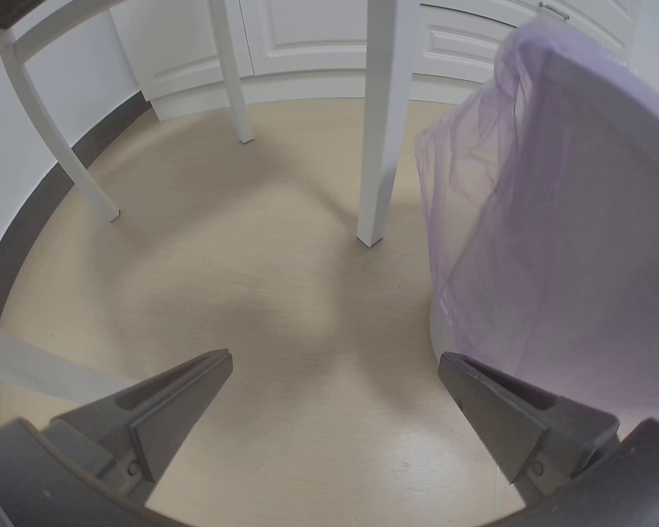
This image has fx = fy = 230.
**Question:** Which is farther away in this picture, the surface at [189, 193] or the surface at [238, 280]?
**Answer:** surface at [189, 193]

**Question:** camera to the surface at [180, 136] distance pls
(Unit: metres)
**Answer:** 0.504

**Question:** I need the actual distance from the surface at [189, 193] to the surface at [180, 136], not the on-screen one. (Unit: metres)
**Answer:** 0.297

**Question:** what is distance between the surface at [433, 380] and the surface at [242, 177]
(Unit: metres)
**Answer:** 0.415

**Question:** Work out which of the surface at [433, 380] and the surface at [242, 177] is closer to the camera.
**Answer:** surface at [433, 380]

